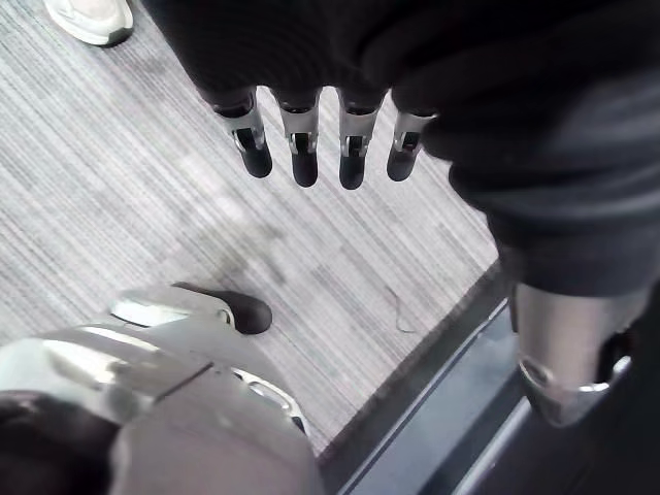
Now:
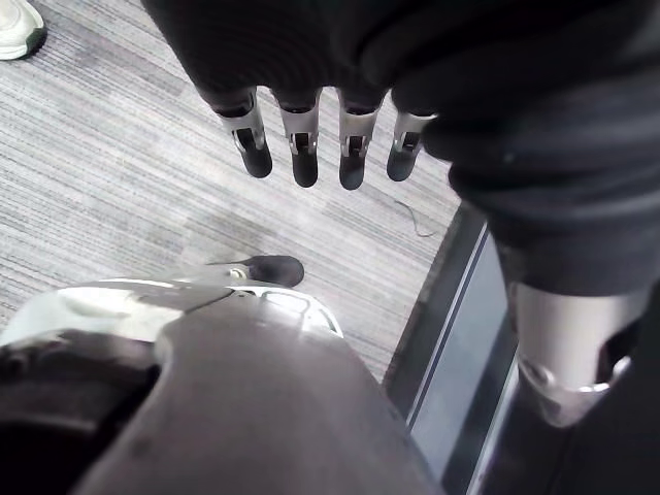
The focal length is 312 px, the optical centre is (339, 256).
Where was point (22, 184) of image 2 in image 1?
[48, 149]
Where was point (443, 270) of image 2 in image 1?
[411, 373]
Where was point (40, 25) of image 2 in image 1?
[128, 25]
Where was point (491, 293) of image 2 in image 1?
[446, 420]
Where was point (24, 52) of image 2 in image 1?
[104, 42]
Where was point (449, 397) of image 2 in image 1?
out of view
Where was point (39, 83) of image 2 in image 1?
[106, 71]
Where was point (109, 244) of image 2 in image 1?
[99, 230]
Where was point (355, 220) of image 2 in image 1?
[340, 290]
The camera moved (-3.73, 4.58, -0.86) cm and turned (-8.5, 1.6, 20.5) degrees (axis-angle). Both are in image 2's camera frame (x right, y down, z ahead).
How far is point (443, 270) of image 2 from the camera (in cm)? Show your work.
Match in image 1: (411, 373)
Lens distortion: small
Corrected for the turn = (411, 373) rotated by (8.5, -1.6, -20.5) degrees = (426, 294)
Parallax in y = 294 - 270 = 24 px
Pixels from centre = 294 - 256 = 38 px
Depth = (focal length * move down - pixels from centre * move ahead) / parallax = (312 * 4.58 - 38 * (-0.86)) / 24 = (1428.96 - (-32.68)) / 24 = 1461.64 / 24 = 60.9 cm
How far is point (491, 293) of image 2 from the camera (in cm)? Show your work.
Match in image 1: (446, 420)
Lens distortion: small
Corrected for the turn = (446, 420) rotated by (8.5, -1.6, -20.5) degrees = (470, 322)
Parallax in y = 322 - 293 = 29 px
Pixels from centre = 322 - 256 = 66 px
Depth = (focal length * move down - pixels from centre * move ahead) / parallax = (312 * 4.58 - 66 * (-0.86)) / 29 = (1428.96 - (-56.76)) / 29 = 1485.72 / 29 = 51.2 cm
